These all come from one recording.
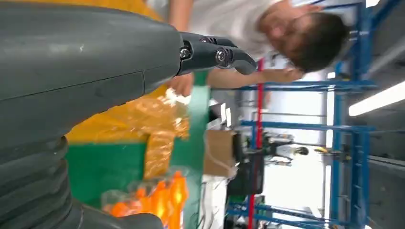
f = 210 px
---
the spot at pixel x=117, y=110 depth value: 0.421 m
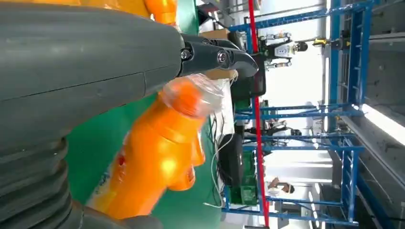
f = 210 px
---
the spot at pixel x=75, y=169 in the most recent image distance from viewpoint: 0.315 m
